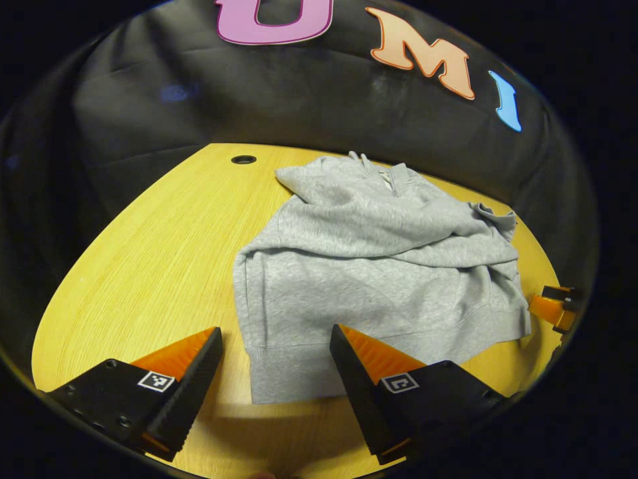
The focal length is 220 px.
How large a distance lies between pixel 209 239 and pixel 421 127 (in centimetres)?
57.0

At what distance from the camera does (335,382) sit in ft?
0.39

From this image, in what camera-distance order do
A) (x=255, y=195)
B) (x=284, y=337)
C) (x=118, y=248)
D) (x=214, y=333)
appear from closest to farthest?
(x=214, y=333), (x=284, y=337), (x=118, y=248), (x=255, y=195)

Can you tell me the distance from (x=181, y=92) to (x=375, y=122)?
49.7 cm

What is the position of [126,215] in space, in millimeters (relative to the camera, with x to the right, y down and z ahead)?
(-278, -42, 216)

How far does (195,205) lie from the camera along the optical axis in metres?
0.26

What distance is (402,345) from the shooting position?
0.15m

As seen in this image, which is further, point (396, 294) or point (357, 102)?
point (357, 102)

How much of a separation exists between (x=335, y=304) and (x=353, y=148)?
0.47 metres

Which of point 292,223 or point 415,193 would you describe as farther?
point 415,193

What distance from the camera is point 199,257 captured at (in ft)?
0.63

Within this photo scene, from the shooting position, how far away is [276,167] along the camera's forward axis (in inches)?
15.20

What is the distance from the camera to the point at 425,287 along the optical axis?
20.0 centimetres

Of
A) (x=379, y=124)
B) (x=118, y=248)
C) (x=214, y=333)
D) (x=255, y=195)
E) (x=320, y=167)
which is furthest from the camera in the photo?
(x=379, y=124)

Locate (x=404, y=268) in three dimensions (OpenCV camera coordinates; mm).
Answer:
(96, 35, 221)

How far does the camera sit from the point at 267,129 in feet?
1.49

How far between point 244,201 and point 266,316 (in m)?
0.20

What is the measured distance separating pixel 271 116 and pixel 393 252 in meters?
0.45

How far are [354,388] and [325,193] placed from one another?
220 mm

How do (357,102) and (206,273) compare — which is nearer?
(206,273)

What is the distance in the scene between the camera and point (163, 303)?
0.14 metres

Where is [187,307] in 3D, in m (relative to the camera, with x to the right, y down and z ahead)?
(-0.110, 0.068, 0.149)

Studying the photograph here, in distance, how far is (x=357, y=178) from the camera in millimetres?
382
